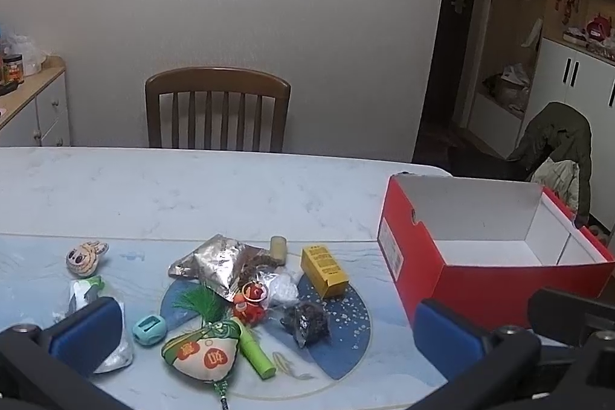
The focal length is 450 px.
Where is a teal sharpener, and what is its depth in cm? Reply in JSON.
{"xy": [149, 330], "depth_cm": 44.2}
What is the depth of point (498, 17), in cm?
278.4
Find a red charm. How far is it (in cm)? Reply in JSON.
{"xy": [252, 299], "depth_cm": 49.0}
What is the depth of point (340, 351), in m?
0.46
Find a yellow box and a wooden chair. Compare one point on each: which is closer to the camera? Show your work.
Yellow box: pixel (324, 270), depth ≈ 54.0 cm
Wooden chair: pixel (218, 81), depth ≈ 135.1 cm
Depths: 54.0 < 135.1
Answer: yellow box
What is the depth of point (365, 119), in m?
1.61
